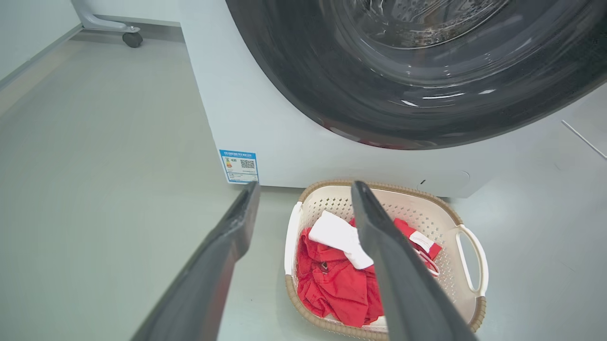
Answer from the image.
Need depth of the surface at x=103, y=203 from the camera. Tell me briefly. About 20.1 inches.
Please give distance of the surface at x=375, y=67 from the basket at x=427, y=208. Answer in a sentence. My estimate is 10.9 inches.
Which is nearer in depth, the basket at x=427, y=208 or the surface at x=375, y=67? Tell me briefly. the surface at x=375, y=67
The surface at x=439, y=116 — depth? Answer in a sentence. It's roughly 13.3 inches from the lens.
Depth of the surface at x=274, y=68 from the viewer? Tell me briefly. Estimated at 11.1 inches.
